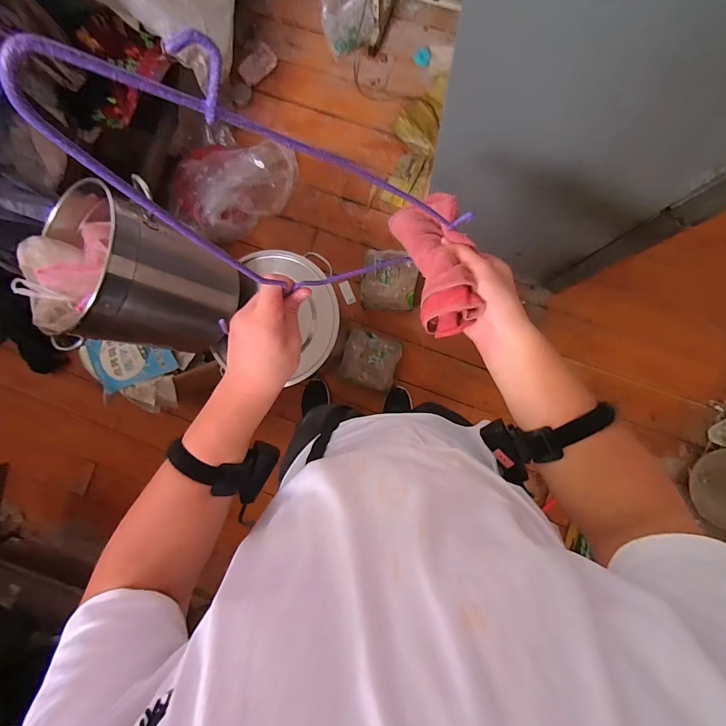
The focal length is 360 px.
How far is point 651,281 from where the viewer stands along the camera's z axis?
1.353 m

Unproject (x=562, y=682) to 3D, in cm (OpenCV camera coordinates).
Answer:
(9.5, 15.2, 17.1)

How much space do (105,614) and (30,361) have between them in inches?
64.90

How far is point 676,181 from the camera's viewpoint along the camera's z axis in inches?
28.04

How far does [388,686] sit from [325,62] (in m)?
1.939

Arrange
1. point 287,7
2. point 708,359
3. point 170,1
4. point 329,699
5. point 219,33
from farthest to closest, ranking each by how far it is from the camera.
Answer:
point 287,7 > point 708,359 > point 219,33 > point 170,1 > point 329,699

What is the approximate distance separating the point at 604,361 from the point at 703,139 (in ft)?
3.013

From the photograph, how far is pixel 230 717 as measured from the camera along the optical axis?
18.1cm

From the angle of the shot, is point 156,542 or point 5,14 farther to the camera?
point 5,14

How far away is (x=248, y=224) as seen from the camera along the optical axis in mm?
1480

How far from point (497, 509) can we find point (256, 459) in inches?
10.64

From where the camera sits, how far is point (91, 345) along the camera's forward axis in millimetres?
1145

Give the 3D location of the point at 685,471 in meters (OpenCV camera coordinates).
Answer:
(1.214, 0.407, 1.351)

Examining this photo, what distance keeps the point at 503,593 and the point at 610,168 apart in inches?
39.19

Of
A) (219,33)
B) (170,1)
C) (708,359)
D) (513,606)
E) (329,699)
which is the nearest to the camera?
(329,699)

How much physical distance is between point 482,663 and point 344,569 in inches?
4.10

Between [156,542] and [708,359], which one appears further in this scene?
[708,359]

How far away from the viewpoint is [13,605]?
1.253 meters

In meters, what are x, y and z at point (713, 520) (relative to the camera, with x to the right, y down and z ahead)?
(1.306, 0.586, 1.338)

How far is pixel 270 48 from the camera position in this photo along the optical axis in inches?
59.59

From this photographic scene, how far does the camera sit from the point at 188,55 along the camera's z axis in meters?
1.140

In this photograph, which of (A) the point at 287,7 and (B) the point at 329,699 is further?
(A) the point at 287,7

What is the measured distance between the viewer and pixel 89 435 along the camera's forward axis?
1.595 m
